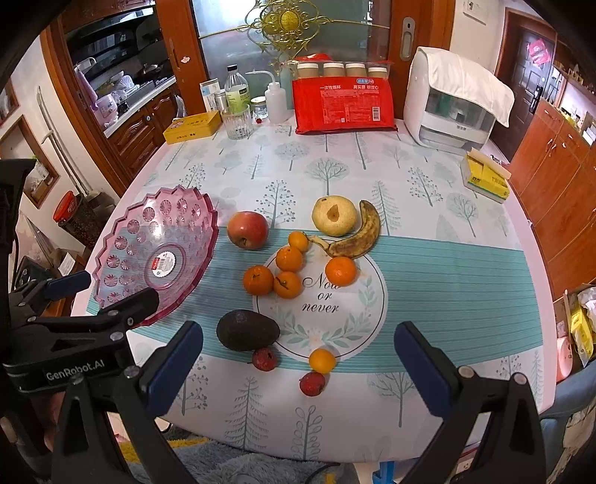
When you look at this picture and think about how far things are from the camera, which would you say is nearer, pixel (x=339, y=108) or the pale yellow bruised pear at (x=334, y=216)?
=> The pale yellow bruised pear at (x=334, y=216).
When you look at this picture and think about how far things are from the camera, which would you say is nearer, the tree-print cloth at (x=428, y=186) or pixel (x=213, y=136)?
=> The tree-print cloth at (x=428, y=186).
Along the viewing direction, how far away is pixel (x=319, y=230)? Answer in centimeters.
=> 37.3 cm.
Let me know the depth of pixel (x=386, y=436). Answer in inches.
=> 8.8 in.
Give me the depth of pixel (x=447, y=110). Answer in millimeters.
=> 403 mm.
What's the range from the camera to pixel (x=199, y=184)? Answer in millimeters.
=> 479 mm.
